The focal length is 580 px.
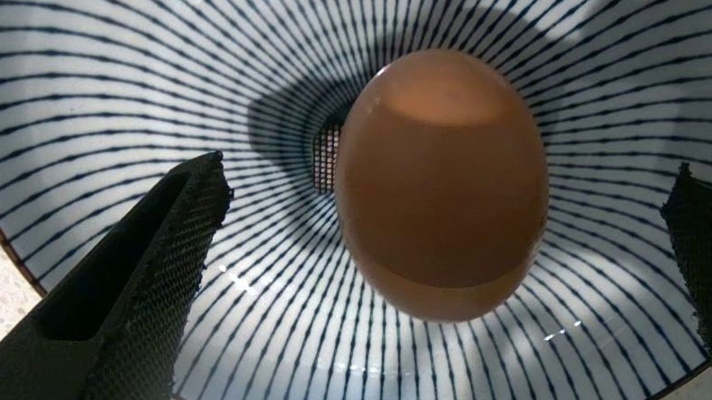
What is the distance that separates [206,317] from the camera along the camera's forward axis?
171 mm

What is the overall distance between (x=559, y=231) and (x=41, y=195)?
0.127 metres

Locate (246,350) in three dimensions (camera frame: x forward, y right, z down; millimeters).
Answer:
(174, -32, 45)

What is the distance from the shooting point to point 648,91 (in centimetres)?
12.2

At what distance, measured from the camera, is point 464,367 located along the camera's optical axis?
0.558ft

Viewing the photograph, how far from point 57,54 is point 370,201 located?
7.8 centimetres

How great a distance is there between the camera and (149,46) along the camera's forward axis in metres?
0.133

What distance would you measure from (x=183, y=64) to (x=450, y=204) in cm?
7.2

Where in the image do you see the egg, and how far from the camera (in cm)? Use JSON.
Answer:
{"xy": [441, 184], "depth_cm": 10.2}

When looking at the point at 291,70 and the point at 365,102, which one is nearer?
the point at 365,102

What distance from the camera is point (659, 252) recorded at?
139mm

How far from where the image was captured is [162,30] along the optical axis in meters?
0.131

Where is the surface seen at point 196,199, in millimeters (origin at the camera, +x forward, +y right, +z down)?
(109, -29, 0)

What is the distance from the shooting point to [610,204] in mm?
139

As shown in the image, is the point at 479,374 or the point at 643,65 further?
the point at 479,374

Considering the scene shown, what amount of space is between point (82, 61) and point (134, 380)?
0.266 ft

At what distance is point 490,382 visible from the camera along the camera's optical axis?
0.168m

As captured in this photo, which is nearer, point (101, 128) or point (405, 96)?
point (405, 96)
